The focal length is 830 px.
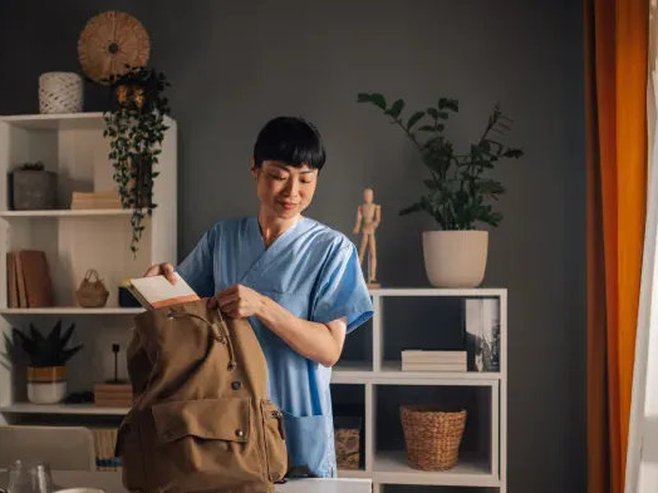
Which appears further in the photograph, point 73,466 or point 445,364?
point 445,364

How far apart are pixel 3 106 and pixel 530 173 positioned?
2.31 m

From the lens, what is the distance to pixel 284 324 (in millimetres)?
1724

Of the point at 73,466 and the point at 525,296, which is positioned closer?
the point at 73,466

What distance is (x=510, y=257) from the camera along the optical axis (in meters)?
3.40

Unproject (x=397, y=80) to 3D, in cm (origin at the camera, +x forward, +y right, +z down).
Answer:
(346, 29, -69)

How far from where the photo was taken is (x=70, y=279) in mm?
3533

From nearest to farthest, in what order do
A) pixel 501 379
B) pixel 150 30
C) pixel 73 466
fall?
pixel 73 466 → pixel 501 379 → pixel 150 30

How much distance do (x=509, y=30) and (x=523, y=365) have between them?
1.38m

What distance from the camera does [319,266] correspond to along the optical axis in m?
1.93

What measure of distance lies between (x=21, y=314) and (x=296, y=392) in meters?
2.00

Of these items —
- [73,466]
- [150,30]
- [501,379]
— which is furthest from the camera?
[150,30]

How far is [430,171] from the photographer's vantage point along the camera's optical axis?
3.41 meters

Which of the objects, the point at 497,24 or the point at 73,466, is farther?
the point at 497,24

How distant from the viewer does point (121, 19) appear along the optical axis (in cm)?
332

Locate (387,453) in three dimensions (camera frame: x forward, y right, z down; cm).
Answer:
(330, 23, 83)

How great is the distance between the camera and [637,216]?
8.81 feet

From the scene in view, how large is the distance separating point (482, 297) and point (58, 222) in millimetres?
1825

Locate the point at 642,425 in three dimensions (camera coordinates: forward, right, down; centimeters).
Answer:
(228, 85, 49)

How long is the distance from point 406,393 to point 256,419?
6.53ft

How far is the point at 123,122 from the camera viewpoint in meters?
3.28

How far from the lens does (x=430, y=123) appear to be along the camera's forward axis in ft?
11.2

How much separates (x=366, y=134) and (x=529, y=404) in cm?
130
